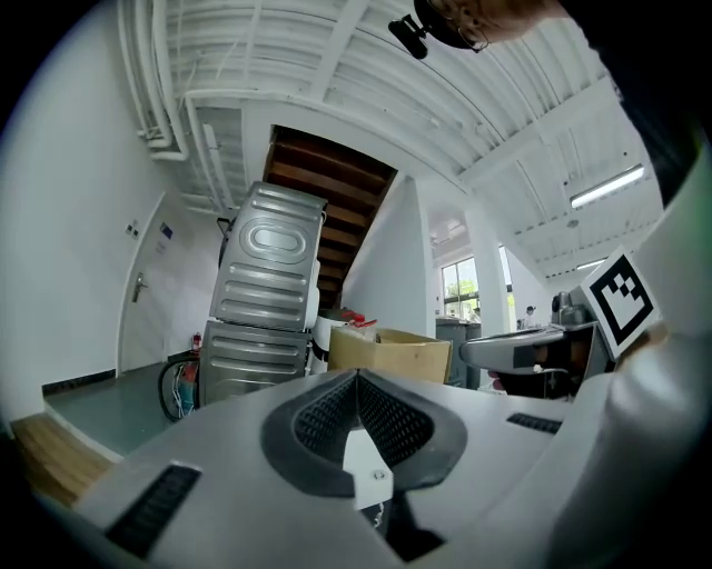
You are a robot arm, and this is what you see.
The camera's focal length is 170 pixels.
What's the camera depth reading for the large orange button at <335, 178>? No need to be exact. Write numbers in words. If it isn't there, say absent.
absent
